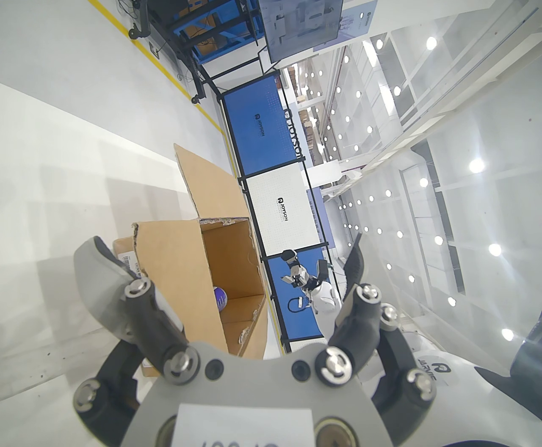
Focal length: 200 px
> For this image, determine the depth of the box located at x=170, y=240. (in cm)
21.9
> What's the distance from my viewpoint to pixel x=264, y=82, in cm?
322.8
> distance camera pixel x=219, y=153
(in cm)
289.1
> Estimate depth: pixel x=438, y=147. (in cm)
402.6
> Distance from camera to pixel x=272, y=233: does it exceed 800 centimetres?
no
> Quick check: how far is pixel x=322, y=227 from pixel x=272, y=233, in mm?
785
